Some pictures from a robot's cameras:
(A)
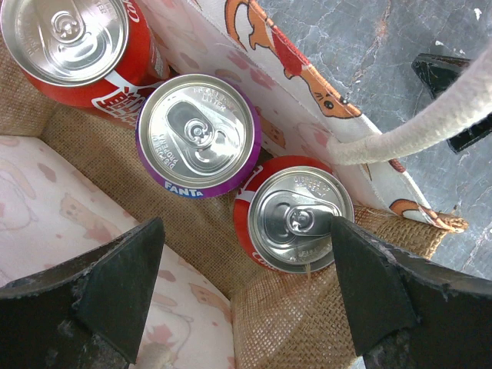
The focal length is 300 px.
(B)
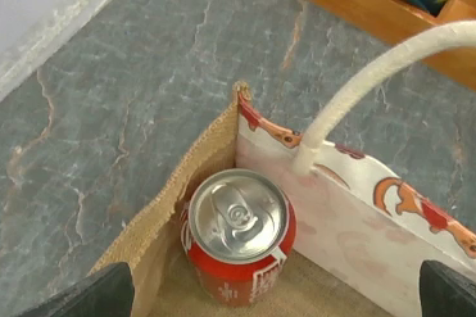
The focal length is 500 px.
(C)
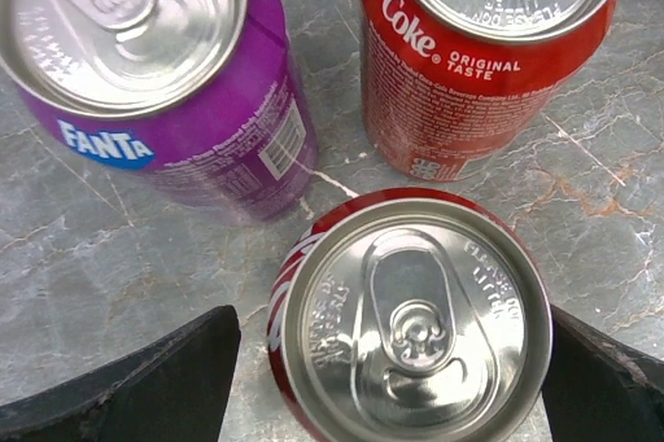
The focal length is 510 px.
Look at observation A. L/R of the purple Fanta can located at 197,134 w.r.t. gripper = left
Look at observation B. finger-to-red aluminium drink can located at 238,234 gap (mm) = 118
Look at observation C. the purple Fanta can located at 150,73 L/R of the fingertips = left
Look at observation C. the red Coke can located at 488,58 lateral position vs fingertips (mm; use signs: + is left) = -24
